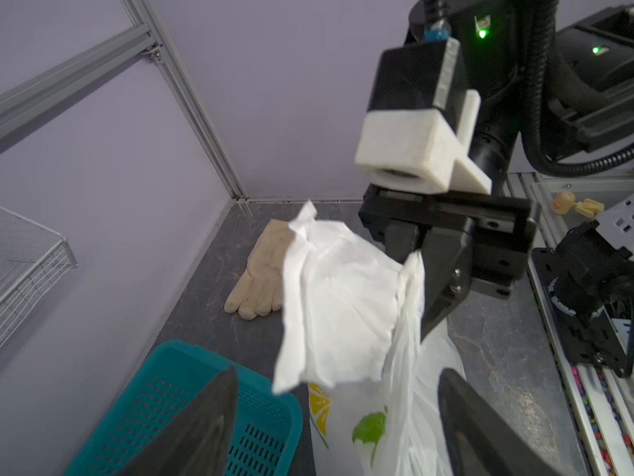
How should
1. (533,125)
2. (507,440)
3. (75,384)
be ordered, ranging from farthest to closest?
(75,384), (533,125), (507,440)

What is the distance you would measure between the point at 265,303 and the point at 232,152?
424mm

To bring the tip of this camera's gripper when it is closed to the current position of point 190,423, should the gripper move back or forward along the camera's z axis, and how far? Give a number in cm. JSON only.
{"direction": "back", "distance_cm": 2.3}

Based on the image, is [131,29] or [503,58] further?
[131,29]

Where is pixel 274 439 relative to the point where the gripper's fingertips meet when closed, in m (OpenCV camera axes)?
(-0.066, 0.229, 0.310)

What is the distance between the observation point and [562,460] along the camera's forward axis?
1.047 ft

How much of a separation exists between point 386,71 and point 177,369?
0.491 metres

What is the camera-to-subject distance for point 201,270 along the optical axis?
25.97 inches

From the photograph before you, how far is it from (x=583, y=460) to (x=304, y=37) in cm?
74.3

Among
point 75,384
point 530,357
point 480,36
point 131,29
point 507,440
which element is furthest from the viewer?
point 131,29

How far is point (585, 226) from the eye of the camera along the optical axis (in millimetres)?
345

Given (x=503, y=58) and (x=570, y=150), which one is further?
(x=570, y=150)

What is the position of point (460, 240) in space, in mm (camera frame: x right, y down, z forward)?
(76, 1, 137)

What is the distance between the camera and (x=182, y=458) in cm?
6.7

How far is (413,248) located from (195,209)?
0.672 metres

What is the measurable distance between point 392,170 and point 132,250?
60.5 centimetres

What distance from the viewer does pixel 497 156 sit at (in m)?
0.177

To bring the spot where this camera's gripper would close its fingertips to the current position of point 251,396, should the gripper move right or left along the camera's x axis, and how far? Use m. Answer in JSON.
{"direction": "left", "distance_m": 0.096}

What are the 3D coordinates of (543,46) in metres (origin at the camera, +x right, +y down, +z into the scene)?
(0.119, -0.094, 0.133)

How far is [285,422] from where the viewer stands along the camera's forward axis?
1.252ft

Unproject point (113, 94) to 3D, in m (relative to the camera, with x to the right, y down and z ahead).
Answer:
(-0.377, -0.249, 0.513)

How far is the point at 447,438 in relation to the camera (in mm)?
84

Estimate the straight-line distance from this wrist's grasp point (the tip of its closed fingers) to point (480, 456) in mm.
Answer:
47

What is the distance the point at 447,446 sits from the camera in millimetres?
84

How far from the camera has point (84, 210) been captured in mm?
474

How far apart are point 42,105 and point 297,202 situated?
19.45 inches
